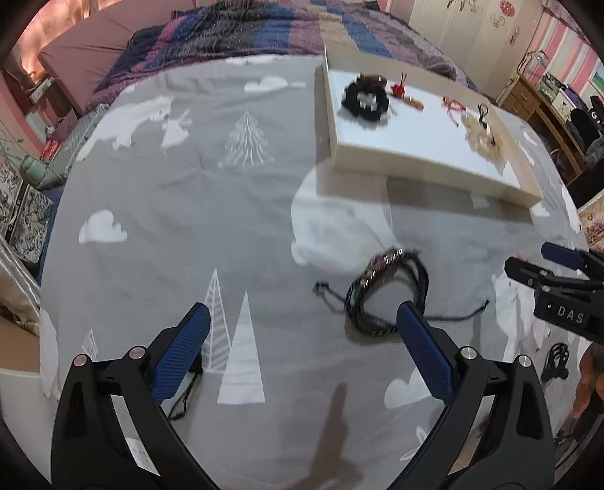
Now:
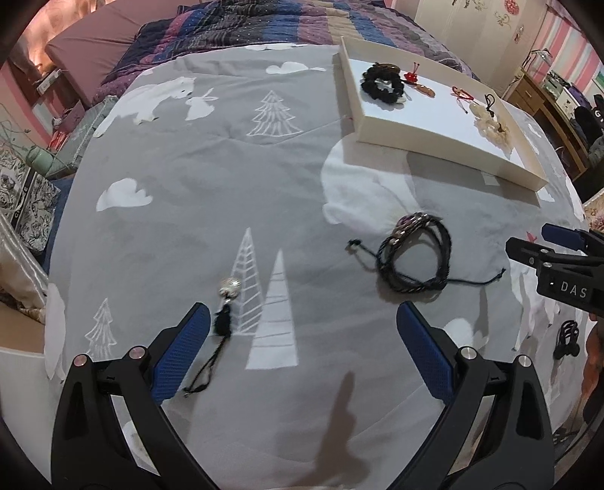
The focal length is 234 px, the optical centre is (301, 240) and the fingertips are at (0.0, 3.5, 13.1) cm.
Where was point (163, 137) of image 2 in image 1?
[138, 165]
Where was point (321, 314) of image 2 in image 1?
[288, 356]
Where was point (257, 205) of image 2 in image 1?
[225, 244]
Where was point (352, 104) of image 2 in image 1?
[330, 126]
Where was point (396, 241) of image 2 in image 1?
[366, 282]
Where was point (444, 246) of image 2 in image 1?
[421, 283]
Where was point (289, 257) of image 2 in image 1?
[256, 299]
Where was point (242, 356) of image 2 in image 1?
[213, 392]
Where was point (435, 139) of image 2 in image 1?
[417, 165]
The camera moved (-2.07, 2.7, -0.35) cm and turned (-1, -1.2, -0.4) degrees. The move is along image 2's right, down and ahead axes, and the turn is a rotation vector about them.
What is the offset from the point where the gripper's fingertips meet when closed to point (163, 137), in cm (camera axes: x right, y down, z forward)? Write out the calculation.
Same point in image 1: (138, 165)
Lens distortion: too large to triangulate
Estimated depth ≈ 20.4 cm
Right of the camera ≈ -15.1 cm
Down from the camera ≈ -11.3 cm
From the fingertips = (right, down, depth) - fingertips = (-15.1, -11.3, 20.4) - (0.0, 3.5, 13.1) = (-15.1, -14.8, 7.3) cm
Between the fingers? no
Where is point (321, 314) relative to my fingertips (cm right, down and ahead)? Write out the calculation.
Same point in image 1: (288, 356)
Lens distortion: too large to triangulate
Estimated depth ≈ 15.2 cm
Right of the camera ≈ 1.3 cm
Down from the camera ≈ 5.0 cm
From the fingertips = (right, down, depth) - fingertips = (1.3, 5.0, 15.2) - (0.0, 3.5, 13.1) = (1.3, 1.5, 2.1) cm
Between the fingers? no
